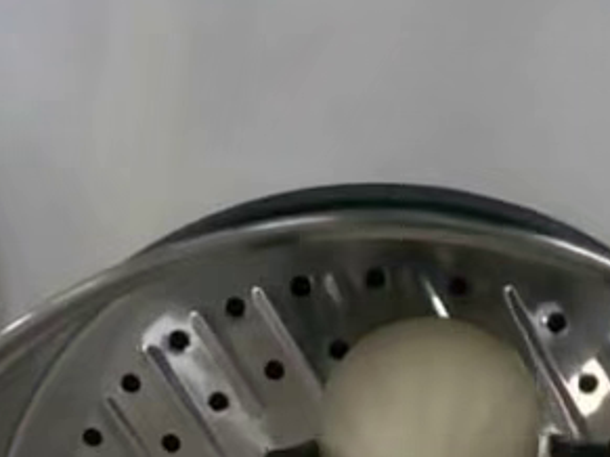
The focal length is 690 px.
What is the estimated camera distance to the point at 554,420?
224 mm

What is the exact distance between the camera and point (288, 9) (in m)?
0.368

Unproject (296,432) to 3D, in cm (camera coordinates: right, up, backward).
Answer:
(-0.3, -7.1, -23.6)

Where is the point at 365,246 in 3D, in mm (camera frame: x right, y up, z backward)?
(20, -6, -225)

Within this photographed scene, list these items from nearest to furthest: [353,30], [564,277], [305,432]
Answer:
[564,277] → [305,432] → [353,30]

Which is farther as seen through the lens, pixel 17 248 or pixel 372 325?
pixel 17 248

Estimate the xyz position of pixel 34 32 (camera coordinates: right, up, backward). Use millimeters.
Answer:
(-134, 97, -383)

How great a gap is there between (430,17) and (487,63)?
3.7cm

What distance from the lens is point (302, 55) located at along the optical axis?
0.369m

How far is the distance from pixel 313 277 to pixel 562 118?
20.2 cm

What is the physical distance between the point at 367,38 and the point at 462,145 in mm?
73

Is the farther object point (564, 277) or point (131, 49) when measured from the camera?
point (131, 49)

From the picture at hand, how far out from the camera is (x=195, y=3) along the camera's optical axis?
0.373 meters

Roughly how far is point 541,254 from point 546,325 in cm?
8.0

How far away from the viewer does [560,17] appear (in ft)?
1.168

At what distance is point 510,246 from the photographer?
0.152 m

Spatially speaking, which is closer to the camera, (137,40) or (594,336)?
(594,336)

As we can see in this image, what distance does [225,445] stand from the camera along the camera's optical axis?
24.0cm

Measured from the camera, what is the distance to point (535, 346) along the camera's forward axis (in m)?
0.222

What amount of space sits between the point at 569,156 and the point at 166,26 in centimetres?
21.9

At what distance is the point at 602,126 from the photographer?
0.357 meters

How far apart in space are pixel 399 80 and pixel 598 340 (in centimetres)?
19.2

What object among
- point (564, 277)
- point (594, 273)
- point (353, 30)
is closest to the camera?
point (594, 273)
